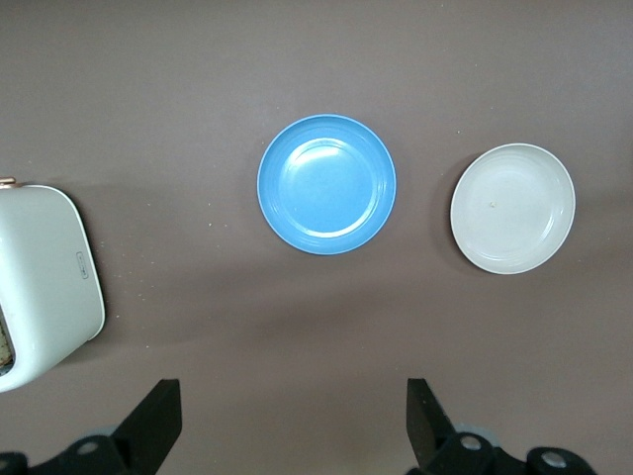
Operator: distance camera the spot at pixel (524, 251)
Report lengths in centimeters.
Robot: 60.2 centimeters
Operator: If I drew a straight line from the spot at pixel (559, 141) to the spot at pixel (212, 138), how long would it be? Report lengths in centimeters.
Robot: 52.5 centimeters
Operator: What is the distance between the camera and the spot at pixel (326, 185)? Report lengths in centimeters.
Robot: 56.1 centimeters
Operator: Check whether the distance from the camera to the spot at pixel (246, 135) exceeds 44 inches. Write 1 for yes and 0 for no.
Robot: 0
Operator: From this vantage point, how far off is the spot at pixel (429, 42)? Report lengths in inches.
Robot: 21.6 inches
